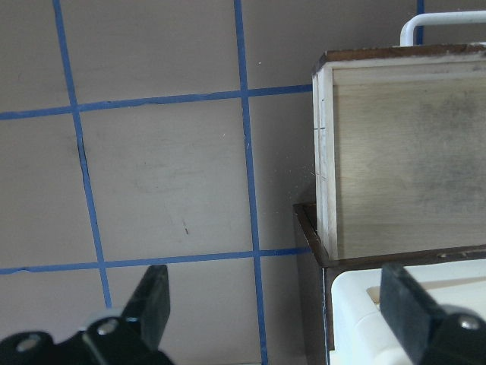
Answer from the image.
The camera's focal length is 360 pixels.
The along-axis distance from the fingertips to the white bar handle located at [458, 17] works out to 21.6 cm.
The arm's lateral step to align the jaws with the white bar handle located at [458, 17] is 18.3 cm right.
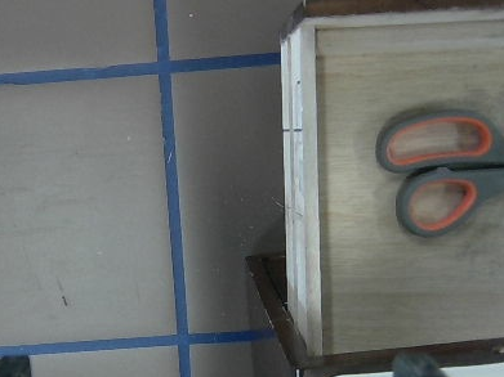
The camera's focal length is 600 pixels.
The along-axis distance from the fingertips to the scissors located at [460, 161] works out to 22.4 cm.
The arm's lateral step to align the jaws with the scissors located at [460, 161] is 16.3 cm right.
